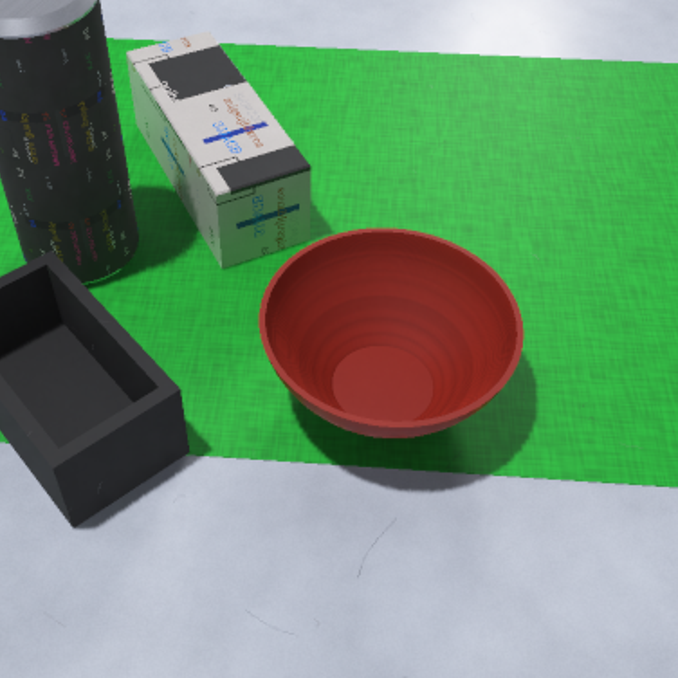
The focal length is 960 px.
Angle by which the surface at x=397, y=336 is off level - 47 deg
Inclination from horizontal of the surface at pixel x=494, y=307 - 68 deg
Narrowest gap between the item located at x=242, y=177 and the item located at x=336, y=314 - 41 millimeters
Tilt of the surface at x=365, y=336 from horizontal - 47 deg
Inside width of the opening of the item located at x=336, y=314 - 94 millimeters
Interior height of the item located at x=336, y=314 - 41 millimeters
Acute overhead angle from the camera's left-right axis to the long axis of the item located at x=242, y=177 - 63 deg
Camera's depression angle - 50 deg
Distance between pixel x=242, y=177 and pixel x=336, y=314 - 72 millimeters
